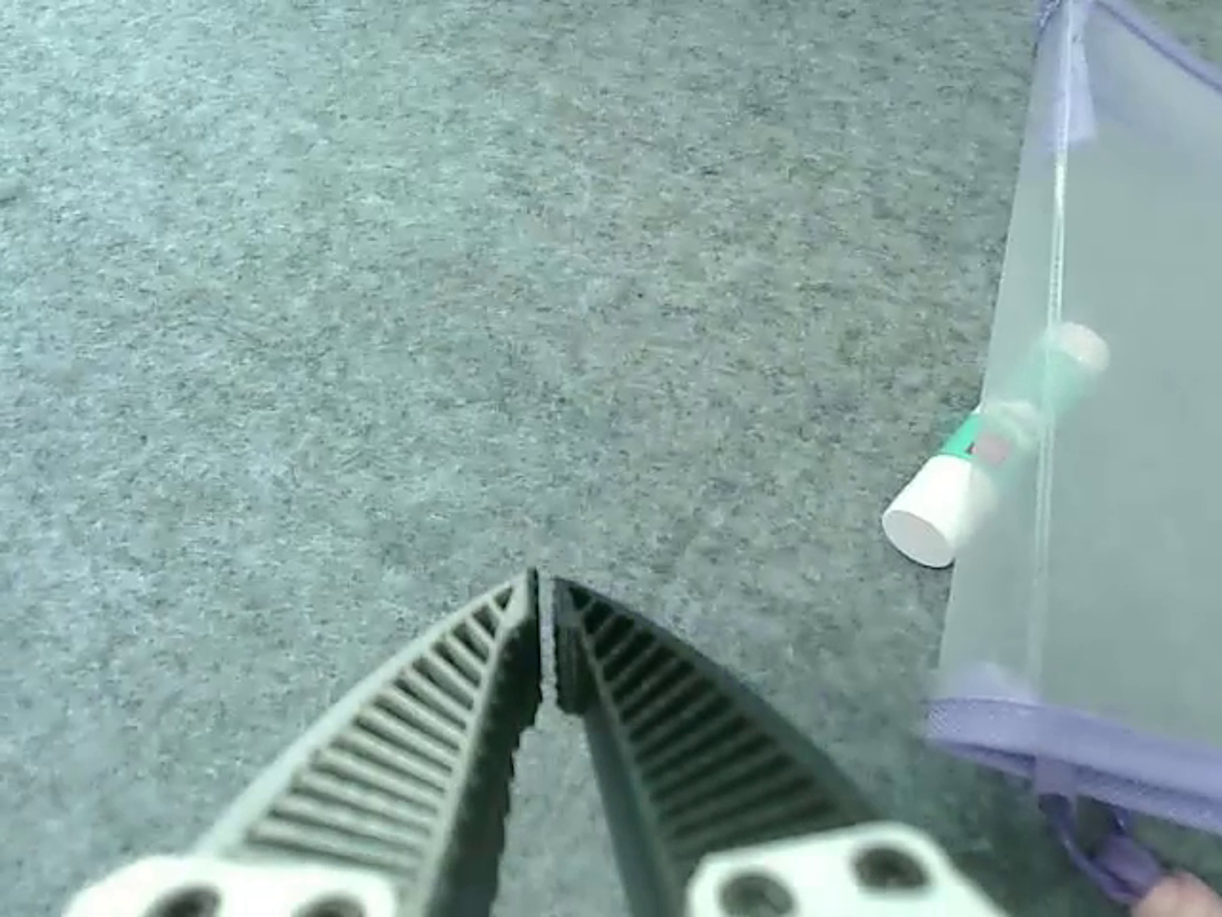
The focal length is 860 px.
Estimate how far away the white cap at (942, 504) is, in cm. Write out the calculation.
Physical span ≈ 2.8 cm
Endpoints: (905, 554), (972, 464)
Span in pixels = √((972 - 905)² + (554 - 464)²) = 112 px
Distance = focal length · physical span / span in pixels = 860 · 2.8 / 112 = 21.5 cm
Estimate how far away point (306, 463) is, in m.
0.236
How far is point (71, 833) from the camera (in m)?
0.191
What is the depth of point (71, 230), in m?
0.278
